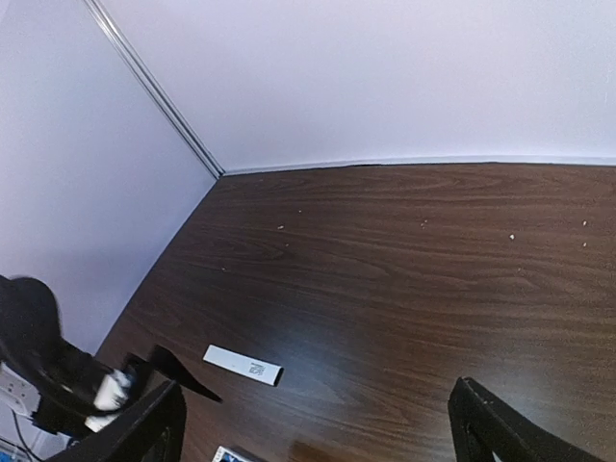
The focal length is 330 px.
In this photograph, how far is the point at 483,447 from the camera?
0.233 ft

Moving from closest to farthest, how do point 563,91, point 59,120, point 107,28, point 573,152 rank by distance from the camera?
point 563,91, point 573,152, point 59,120, point 107,28

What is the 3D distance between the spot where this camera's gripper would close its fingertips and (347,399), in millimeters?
300

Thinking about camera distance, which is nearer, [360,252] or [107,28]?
[360,252]

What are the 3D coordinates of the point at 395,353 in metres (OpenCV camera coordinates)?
(0.099, 0.150, 0.365)

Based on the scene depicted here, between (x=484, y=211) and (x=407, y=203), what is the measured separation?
0.130 meters

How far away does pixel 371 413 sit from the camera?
1.071 ft

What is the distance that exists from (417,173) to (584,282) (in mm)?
343

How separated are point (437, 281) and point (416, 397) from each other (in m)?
0.154

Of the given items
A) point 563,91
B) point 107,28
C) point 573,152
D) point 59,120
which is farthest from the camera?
point 107,28

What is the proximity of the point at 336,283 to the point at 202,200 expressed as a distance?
1.832ft

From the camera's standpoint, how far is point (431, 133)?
21.86 inches

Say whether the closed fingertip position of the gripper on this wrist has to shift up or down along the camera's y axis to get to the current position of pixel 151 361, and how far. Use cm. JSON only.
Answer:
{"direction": "down", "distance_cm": 6.3}

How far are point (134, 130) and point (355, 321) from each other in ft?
2.446

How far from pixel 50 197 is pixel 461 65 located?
882mm

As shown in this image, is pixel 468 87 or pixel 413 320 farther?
pixel 468 87

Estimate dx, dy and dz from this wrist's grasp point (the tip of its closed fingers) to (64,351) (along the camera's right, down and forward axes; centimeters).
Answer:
(-21.5, 5.1, 11.8)

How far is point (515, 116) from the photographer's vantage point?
44.5cm

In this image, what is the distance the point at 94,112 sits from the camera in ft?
2.172

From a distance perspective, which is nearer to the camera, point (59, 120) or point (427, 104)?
point (427, 104)

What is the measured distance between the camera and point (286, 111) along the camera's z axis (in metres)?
0.679

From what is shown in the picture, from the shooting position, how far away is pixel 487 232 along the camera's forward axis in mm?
414

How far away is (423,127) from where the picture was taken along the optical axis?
0.556 m

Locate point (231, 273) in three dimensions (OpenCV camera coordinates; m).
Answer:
(-0.154, 0.085, 0.603)

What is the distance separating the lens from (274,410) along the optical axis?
14.87 inches

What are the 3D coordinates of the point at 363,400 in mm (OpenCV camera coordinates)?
(59, 200, 341)

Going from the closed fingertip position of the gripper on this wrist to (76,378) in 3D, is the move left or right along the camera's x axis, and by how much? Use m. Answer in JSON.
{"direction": "left", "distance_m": 0.197}
